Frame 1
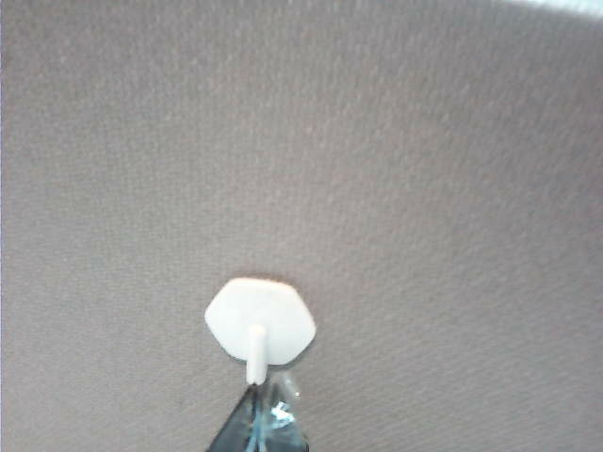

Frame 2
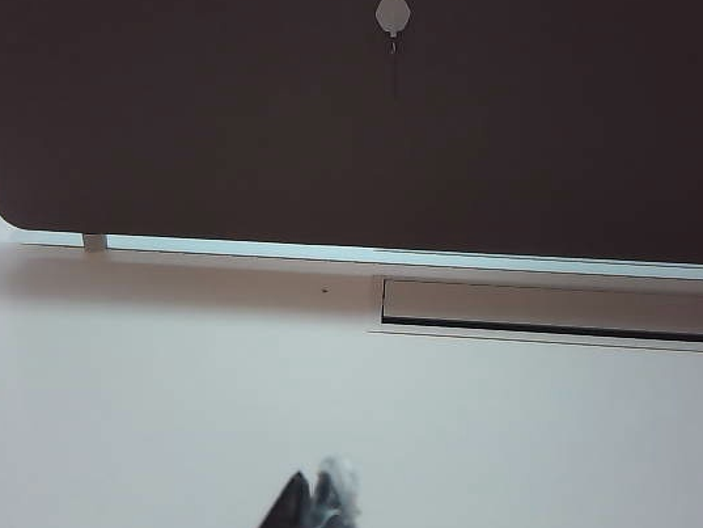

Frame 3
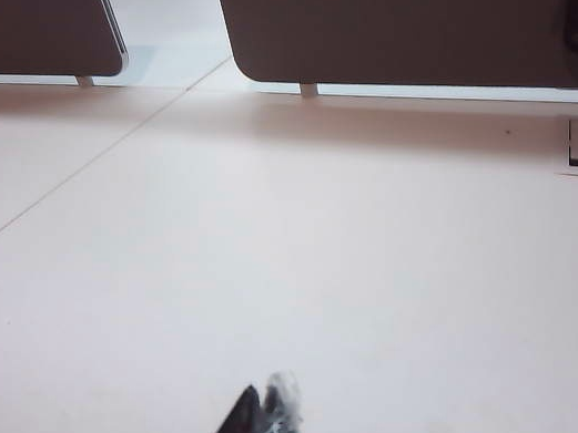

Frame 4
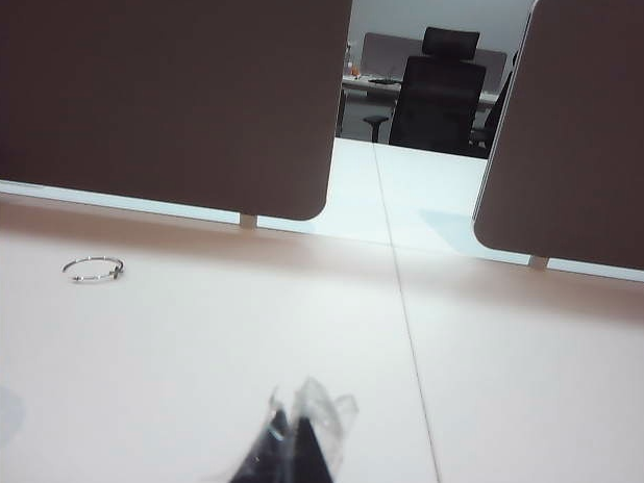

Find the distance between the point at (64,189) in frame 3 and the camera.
572 millimeters.
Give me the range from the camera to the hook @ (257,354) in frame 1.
125 millimeters.
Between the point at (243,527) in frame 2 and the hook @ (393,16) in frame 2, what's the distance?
434 millimeters.
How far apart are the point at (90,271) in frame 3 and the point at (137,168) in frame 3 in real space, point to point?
174 millimeters.
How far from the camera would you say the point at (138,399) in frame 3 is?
332 millimeters.
